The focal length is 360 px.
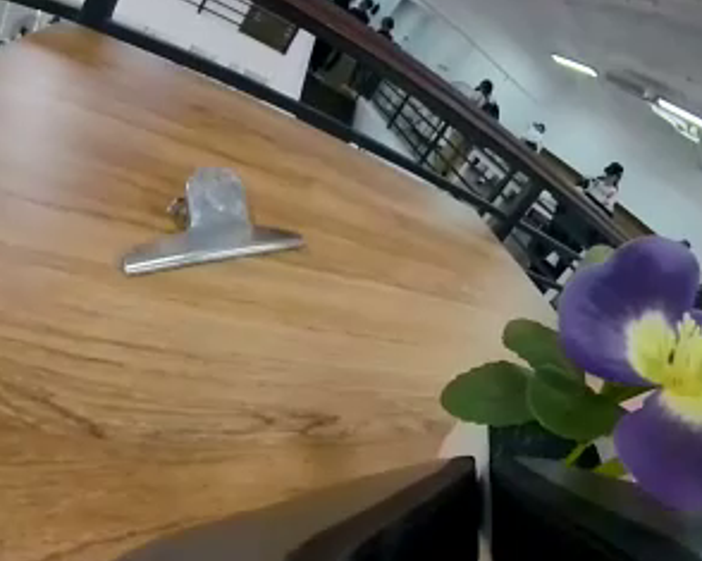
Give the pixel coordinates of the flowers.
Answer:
[686, 385]

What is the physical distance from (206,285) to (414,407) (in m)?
0.18

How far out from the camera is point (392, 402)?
27.7 centimetres

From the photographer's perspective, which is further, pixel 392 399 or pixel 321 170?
pixel 321 170

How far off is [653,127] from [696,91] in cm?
81.1

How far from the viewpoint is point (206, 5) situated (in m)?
4.30

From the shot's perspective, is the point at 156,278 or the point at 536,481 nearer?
the point at 536,481

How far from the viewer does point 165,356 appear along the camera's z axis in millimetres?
220

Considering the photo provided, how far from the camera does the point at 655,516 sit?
1.94 inches

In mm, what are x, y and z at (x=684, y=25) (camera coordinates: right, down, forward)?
(3074, -2716, 2131)

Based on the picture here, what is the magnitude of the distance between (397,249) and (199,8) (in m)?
5.56

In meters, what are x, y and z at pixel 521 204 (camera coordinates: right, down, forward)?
(0.563, -0.268, 1.112)

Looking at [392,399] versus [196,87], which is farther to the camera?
[196,87]

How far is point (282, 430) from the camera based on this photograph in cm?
21.9

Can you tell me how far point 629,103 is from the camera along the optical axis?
3661 millimetres

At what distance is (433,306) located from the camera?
422mm

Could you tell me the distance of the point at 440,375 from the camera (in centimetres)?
32.8

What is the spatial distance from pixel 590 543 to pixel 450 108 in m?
0.92
